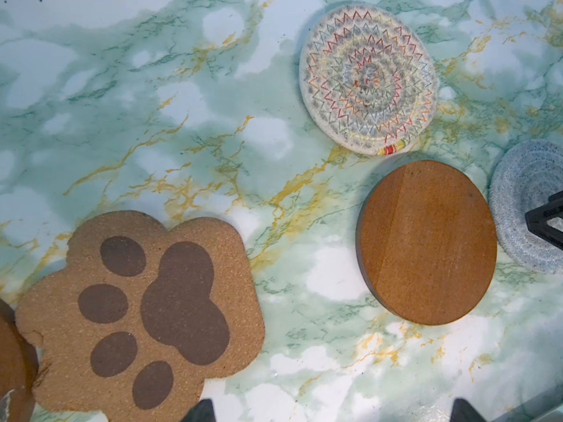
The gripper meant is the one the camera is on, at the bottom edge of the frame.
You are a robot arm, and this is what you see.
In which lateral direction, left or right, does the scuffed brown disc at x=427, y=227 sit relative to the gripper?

Right

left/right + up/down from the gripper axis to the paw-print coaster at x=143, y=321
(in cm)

Left by 10.5 cm, down by 3.7 cm

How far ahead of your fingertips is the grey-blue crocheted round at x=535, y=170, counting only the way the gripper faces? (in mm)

196 mm

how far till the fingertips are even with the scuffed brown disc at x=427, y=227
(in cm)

14.5 cm

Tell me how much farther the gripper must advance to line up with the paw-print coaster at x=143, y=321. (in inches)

3.2 in

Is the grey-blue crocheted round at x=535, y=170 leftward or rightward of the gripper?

Right

